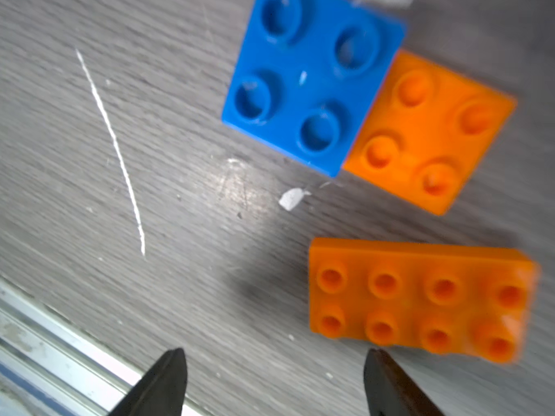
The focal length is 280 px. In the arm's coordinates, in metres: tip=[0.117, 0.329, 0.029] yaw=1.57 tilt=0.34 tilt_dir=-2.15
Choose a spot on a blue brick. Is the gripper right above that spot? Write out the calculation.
Blue brick: at (318, 49)
Going straight down, the gripper lands at: (297, 329)
Error right in the image: about 0.010 m
Error up in the image: about 0.088 m
Image right, in the arm's axes = (cos(yaw), sin(yaw)) = (cos(1.57), sin(1.57)) = (0.001, 1.000)
Image up, in the arm's axes = (-sin(yaw), cos(yaw)) = (-1.000, 0.001)
Move = error right * image right + error up * image up = 0.010 * (0.001, 1.000) + 0.088 * (-1.000, 0.001) = (-0.088, 0.010) m
Goal = tip + move = (0.117, 0.329) + (-0.088, 0.010) = (0.029, 0.339) m
Distance to move = sqrt((-0.088)^2 + 0.010^2) = 0.089 m
Lined up (within 0.02 m)? 0.089 >= 0.02, so no
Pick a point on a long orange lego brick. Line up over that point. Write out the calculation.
Long orange lego brick: at (441, 298)
Going straight down, the gripper lands at: (297, 329)
Error right in the image: about 0.045 m
Error up in the image: about 0.030 m
Image right, in the arm's axes = (cos(yaw), sin(yaw)) = (cos(1.57), sin(1.57)) = (0.001, 1.000)
Image up, in the arm's axes = (-sin(yaw), cos(yaw)) = (-1.000, 0.001)
Move = error right * image right + error up * image up = 0.045 * (0.001, 1.000) + 0.030 * (-1.000, 0.001) = (-0.030, 0.045) m
Goal = tip + move = (0.117, 0.329) + (-0.030, 0.045) = (0.087, 0.374) m
Distance to move = sqrt((-0.030)^2 + 0.045^2) = 0.054 m
Lined up before moving (within 0.02 m)? 0.054 >= 0.02, so no
